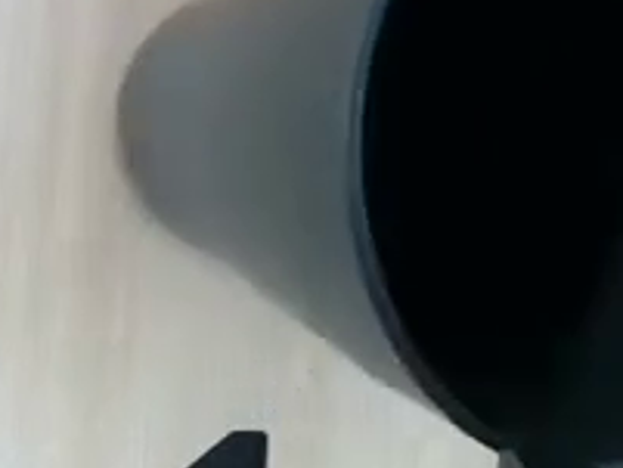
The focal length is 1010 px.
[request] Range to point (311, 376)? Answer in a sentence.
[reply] Looking through the camera, point (311, 376) is about 40.9 centimetres away.
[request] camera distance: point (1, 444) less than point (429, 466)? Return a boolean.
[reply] true
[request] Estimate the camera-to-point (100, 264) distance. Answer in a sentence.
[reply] Point (100, 264) has a depth from the camera of 36.9 centimetres.
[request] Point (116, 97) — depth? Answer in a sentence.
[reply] The distance from the camera to point (116, 97) is 37.0 centimetres.
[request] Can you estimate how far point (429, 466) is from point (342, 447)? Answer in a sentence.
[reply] The distance separating point (342, 447) and point (429, 466) is roughly 4.4 centimetres.
